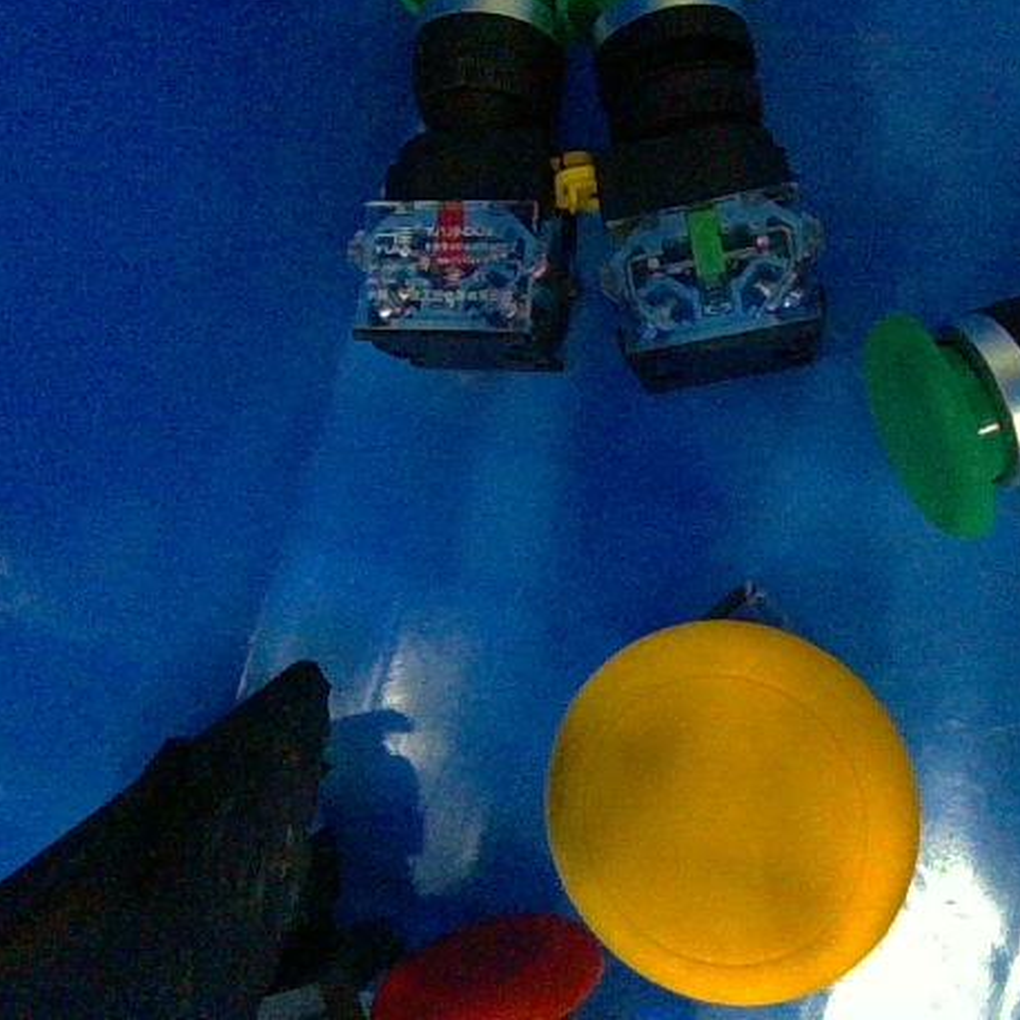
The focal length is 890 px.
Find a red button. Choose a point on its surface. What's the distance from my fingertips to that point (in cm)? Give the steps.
Where the fingertips would meet: at (680, 681), depth ≈ 10.2 cm
Red button: at (491, 972), depth ≈ 14.0 cm
Forward = object depth − fingertip depth = 14.0 − 10.2 = 3.8 cm
Right of the fingertips ≈ -2.7 cm
Down from the fingertips ≈ 5.5 cm
Straight-line distance = √(forward² + right² + down²) = √(3.8² + (-2.7)² + 5.5²) = 7.2 cm
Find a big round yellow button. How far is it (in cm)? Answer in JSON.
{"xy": [733, 818], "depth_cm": 8.8}
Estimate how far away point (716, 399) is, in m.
0.169
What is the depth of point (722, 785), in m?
0.088
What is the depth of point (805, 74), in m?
0.173
